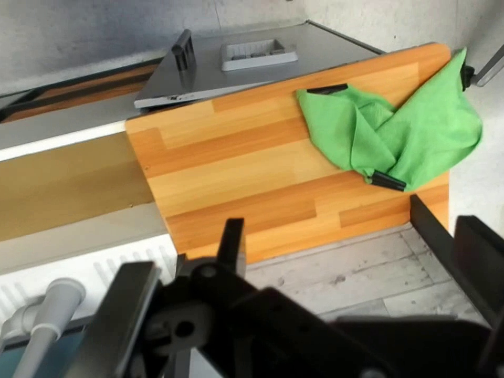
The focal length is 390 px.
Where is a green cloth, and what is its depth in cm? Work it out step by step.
Position in the image: (410, 142)
Endpoints: (319, 149), (474, 111)
Size in the image = sqrt((474 - 319)**2 + (149 - 111)**2) = 160 px
Actual size ~ 22.0 cm
Distance from the camera = focal length * actual size / size in the image = 390 * 22.0 / 160 = 53.6 cm
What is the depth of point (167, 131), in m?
0.470
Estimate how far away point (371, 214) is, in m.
0.574
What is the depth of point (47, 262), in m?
0.536
